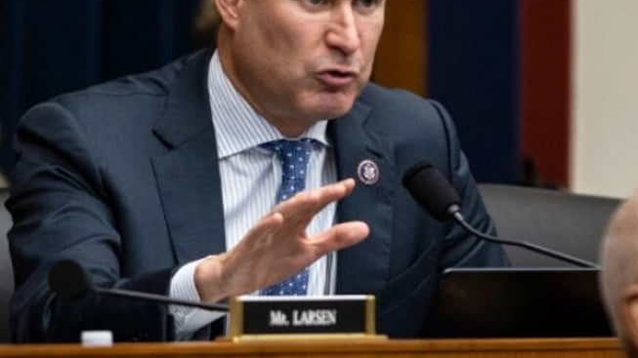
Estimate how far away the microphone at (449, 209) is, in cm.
532.5
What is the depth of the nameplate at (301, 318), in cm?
442.1
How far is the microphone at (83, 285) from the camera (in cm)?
441.0
